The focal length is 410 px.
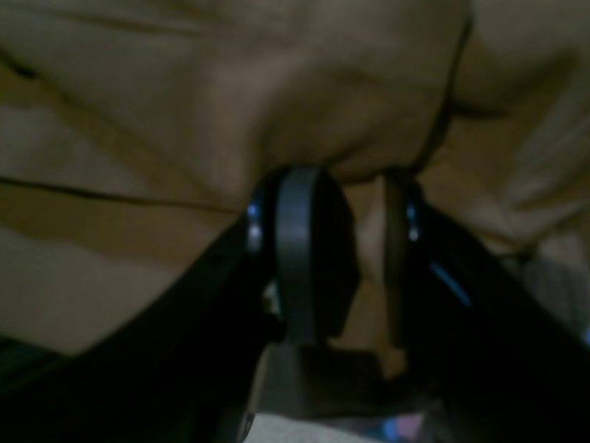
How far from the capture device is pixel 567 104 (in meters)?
0.082

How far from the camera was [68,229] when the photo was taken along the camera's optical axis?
0.127m

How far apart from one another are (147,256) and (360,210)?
6.2cm

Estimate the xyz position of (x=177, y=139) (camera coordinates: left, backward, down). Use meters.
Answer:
(0.028, -0.106, -0.020)

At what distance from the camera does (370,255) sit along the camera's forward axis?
0.334 feet

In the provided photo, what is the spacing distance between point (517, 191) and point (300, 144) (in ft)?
0.170

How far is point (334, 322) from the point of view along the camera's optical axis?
0.334 ft

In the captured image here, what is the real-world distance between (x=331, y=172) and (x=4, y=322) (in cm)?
10.7

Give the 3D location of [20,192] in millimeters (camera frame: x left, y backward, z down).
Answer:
(78, -130, -8)

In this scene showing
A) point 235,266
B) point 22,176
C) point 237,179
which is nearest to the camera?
point 235,266

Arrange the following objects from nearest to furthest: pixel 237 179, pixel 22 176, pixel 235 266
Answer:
pixel 235 266, pixel 237 179, pixel 22 176

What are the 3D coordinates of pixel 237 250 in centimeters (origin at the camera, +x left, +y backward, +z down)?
(1.1, -8.6, 0.6)

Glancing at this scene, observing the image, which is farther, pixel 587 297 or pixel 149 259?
pixel 149 259

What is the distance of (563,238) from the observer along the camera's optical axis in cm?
9.3

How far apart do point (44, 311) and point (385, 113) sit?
11.1cm

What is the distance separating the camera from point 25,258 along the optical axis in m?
0.130

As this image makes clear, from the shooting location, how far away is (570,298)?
0.094 meters

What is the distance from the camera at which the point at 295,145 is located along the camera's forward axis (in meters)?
0.099

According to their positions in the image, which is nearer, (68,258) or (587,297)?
(587,297)

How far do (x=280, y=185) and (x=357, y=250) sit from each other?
25mm

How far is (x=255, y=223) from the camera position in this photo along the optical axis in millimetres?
90

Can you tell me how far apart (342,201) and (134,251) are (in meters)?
0.062
